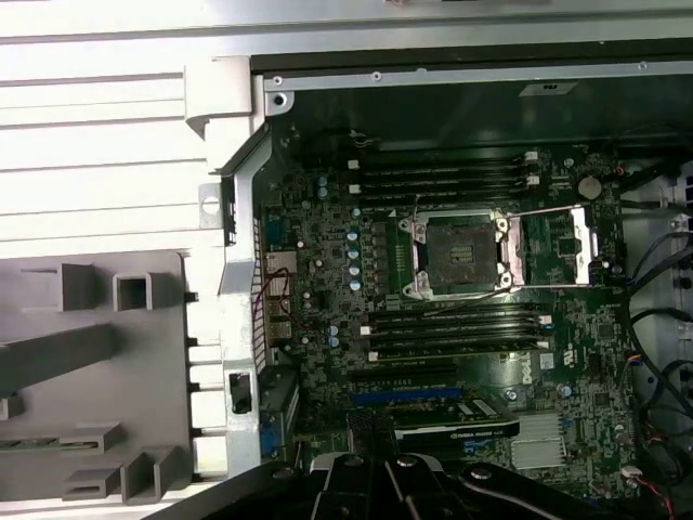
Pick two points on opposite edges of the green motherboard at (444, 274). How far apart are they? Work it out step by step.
Real size ≈ 25.6 cm
Edges: (439, 155), (452, 459)
Size in the image = √((452 - 439)² + (459 - 155)²) = 304 px
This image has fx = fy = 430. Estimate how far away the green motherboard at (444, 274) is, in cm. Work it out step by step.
Depth = focal length × real size / size in the image = 430 × 25.6 / 304 = 36.2 cm
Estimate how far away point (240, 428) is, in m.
0.21
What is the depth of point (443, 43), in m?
0.39
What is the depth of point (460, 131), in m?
0.32
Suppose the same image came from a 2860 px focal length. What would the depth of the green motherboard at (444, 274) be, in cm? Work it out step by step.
Depth = focal length × real size / size in the image = 2860 × 25.6 / 304 = 240.8 cm
